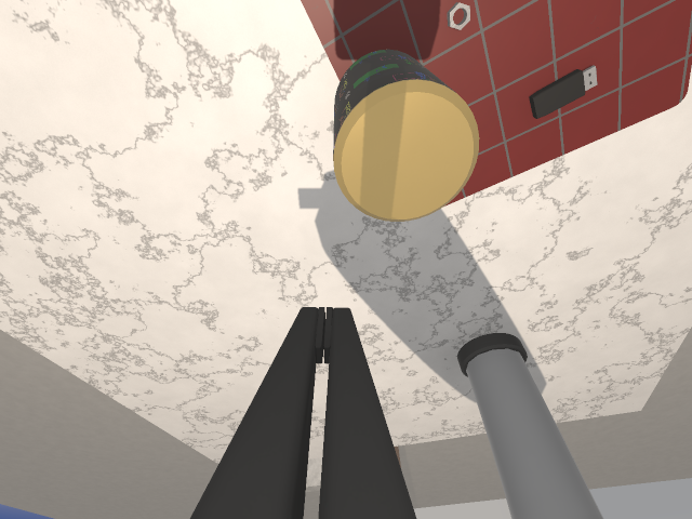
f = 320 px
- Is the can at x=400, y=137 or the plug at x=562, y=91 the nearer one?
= can
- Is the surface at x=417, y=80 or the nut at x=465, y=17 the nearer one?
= surface at x=417, y=80
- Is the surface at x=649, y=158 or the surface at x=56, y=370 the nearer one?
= surface at x=649, y=158
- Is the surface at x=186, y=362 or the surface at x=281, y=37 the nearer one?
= surface at x=281, y=37
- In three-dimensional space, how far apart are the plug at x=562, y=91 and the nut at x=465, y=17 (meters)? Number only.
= 0.092
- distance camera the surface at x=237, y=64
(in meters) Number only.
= 0.227
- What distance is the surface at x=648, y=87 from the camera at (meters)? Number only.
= 0.242
